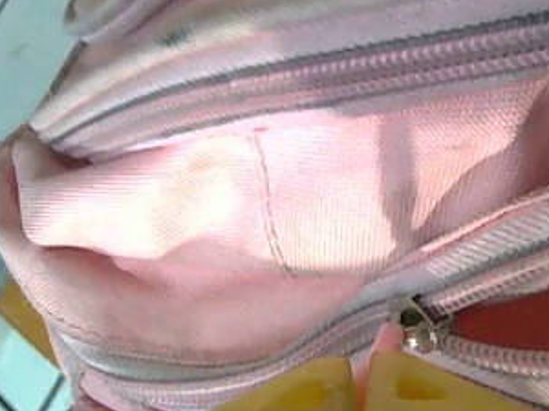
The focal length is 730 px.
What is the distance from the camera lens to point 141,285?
15.7cm

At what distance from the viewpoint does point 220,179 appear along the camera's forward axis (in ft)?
0.462

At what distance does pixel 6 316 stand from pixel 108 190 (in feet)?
0.816

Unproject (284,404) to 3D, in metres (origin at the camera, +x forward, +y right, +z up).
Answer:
(0.079, 0.001, -0.021)

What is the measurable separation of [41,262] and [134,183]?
0.033m

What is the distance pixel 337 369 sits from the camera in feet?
0.286

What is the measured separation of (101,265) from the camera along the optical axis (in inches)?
6.31

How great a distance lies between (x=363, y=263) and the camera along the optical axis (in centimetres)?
13.5

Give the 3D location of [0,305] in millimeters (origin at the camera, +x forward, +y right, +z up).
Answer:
(374, -133, -48)

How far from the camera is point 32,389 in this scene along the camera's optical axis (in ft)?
1.223

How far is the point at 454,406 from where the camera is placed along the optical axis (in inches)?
3.00

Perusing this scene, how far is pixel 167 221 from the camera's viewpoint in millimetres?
149

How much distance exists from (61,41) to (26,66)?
28mm

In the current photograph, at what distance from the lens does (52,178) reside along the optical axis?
0.157 m

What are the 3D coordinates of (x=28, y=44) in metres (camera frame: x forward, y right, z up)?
(0.445, -0.149, 0.098)
